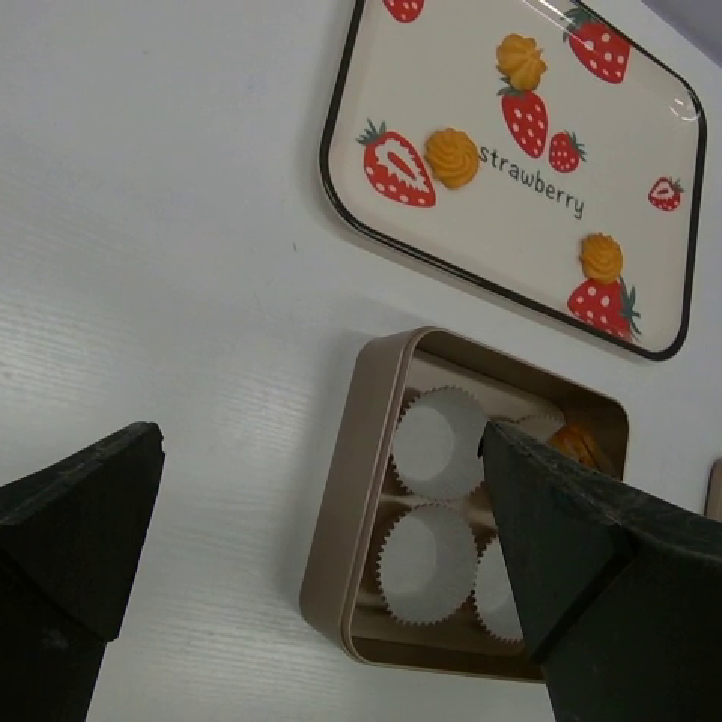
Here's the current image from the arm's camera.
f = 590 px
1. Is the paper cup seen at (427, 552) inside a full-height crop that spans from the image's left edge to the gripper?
no
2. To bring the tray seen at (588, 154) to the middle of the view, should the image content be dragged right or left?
left
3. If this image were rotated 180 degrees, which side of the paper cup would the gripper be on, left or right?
right
